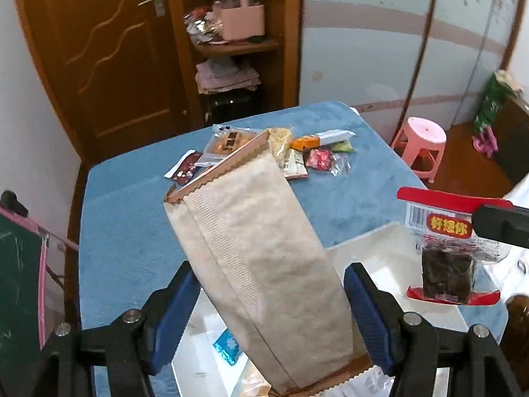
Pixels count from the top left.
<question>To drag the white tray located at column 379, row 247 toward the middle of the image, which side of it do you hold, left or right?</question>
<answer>left</answer>
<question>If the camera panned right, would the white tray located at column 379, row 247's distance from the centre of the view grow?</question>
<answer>no</answer>
